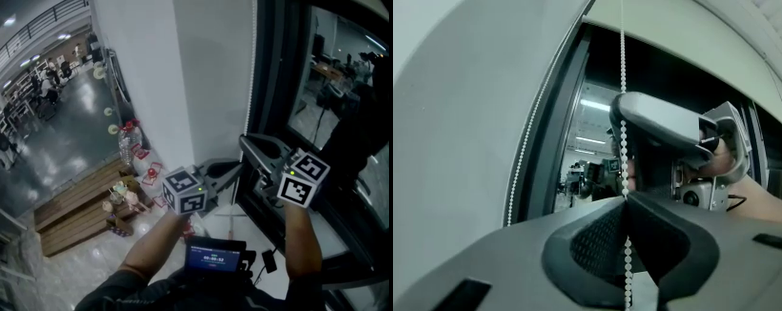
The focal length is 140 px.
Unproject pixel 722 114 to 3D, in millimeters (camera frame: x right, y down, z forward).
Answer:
(154, -41, 115)

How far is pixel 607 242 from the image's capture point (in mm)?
87

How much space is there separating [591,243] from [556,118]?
0.290 m

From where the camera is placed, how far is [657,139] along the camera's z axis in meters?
0.111

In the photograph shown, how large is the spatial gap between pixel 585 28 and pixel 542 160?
431 mm

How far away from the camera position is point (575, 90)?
1.149 ft

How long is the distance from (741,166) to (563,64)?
408 millimetres

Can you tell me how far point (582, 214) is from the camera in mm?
85

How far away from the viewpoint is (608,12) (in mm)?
313

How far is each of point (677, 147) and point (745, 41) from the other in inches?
62.08

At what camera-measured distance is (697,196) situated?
121 millimetres

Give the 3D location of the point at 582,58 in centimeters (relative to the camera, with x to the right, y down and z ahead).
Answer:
(-2.6, -26.7, 35.0)

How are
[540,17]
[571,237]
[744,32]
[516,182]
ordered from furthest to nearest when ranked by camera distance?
[744,32], [516,182], [540,17], [571,237]

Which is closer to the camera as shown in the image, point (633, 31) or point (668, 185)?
point (668, 185)

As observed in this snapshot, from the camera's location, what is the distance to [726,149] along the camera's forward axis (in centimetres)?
11.0

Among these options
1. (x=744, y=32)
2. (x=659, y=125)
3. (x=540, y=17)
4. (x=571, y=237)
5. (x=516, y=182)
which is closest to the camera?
(x=571, y=237)

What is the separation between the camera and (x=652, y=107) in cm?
10.1

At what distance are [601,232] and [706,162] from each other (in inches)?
4.88

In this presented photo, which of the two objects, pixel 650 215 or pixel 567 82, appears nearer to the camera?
pixel 650 215

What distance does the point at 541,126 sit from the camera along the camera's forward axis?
309 millimetres

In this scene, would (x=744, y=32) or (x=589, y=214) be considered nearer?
(x=589, y=214)

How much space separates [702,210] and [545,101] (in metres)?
0.317

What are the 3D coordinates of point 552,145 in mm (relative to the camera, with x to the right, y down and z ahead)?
(-76, -21, 318)
